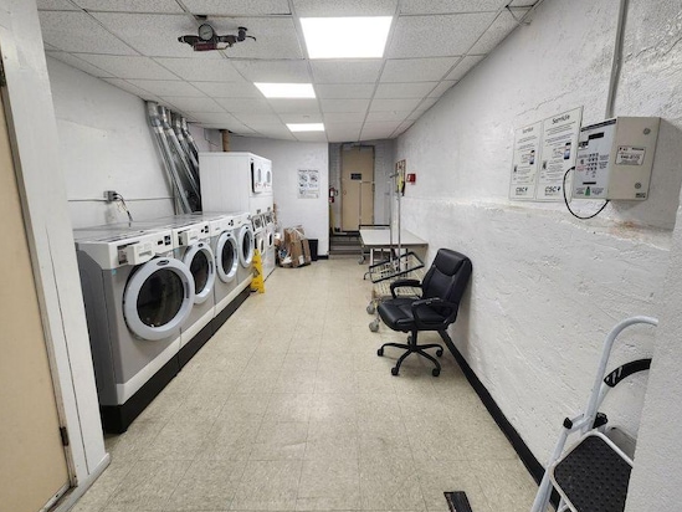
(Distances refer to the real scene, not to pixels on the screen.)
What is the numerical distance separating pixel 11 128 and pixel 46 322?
77cm

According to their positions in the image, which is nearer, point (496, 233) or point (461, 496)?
point (461, 496)

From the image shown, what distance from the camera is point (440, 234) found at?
10.4 feet

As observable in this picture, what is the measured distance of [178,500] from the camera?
1468 mm

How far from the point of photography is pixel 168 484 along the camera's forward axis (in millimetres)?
1552

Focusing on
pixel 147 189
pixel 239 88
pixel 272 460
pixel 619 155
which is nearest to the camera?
pixel 619 155

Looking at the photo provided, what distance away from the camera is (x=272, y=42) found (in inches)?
77.1

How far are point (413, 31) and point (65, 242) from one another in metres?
2.12

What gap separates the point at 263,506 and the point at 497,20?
2.72 meters

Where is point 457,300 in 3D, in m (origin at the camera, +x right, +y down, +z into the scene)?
(0.89, 0.33, 2.33)

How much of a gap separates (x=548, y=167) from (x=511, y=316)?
0.85 m

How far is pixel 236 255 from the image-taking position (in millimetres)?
3580

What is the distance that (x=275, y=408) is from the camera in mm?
2065

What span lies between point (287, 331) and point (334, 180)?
4.72m

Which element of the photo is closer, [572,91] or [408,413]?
[572,91]

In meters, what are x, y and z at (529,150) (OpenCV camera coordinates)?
(1.00, -0.56, 1.61)

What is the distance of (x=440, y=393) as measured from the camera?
87.0 inches

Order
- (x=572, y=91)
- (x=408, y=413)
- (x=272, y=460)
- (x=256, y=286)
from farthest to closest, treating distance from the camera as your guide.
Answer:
(x=256, y=286)
(x=408, y=413)
(x=272, y=460)
(x=572, y=91)

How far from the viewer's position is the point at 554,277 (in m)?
1.41

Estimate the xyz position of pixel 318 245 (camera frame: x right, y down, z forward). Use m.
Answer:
(-0.44, -0.23, 6.28)

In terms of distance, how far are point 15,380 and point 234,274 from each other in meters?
2.22

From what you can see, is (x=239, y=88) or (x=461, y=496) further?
(x=239, y=88)

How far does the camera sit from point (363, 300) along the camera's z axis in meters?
4.01
